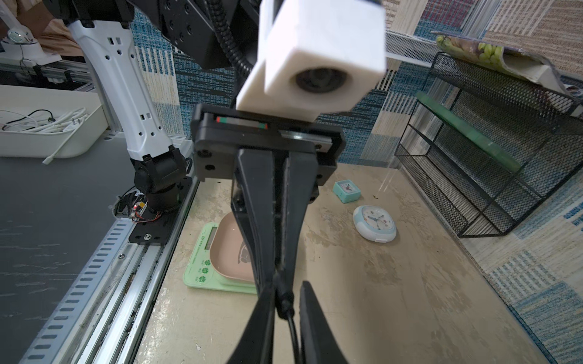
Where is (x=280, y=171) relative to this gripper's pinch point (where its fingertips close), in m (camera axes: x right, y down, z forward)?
(-0.006, -0.056, 0.042)

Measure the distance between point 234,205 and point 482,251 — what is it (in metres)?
0.69

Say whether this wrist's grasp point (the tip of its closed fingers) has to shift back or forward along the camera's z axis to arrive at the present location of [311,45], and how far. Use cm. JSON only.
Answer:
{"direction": "back", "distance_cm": 3.9}

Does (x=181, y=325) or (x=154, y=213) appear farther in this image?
(x=154, y=213)

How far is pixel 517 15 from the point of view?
49.1cm

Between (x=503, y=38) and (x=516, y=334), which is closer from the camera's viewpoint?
(x=516, y=334)

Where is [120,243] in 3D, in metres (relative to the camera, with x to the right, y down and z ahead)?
(-0.338, 0.118, 0.412)

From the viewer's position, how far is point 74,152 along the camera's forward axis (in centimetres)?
54.5

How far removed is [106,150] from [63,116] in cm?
16.0

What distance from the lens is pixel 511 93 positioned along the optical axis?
1.216 ft

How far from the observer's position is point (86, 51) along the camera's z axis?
0.969 ft

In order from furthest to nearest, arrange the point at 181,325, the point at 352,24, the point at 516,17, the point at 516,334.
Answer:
the point at 516,17, the point at 516,334, the point at 181,325, the point at 352,24

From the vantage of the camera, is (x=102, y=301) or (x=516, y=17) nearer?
(x=102, y=301)

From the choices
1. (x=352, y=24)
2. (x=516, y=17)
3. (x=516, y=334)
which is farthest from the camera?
(x=516, y=17)

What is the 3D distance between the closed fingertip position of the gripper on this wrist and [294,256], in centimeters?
2.5

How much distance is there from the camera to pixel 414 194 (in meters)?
0.71

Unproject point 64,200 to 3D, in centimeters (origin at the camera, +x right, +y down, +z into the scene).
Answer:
(-50.2, 4.2, 45.9)

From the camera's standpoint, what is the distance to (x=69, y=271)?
36.0 centimetres

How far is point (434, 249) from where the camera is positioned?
0.54m

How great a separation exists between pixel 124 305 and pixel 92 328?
0.04 metres

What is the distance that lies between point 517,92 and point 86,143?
0.99 m

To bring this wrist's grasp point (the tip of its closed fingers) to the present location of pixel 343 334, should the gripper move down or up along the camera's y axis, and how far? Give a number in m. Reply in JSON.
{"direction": "down", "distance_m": 0.202}

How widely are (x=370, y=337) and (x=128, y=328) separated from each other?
0.40 meters

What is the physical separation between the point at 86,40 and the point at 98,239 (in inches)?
13.15

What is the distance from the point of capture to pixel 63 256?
0.38m

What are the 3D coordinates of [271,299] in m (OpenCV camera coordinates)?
(-0.007, 0.045, 0.082)

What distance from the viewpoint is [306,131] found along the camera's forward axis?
0.14 metres
